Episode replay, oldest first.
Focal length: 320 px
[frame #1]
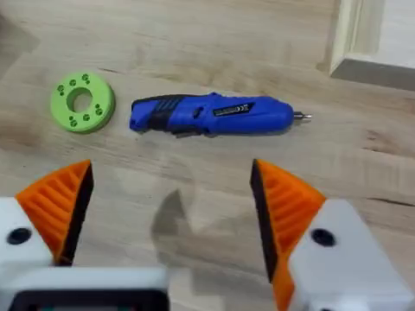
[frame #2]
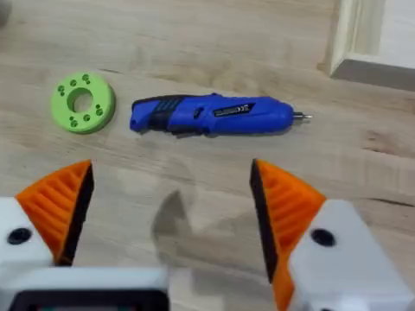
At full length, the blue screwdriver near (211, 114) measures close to 0.22m.
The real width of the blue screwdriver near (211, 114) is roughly 0.05m.
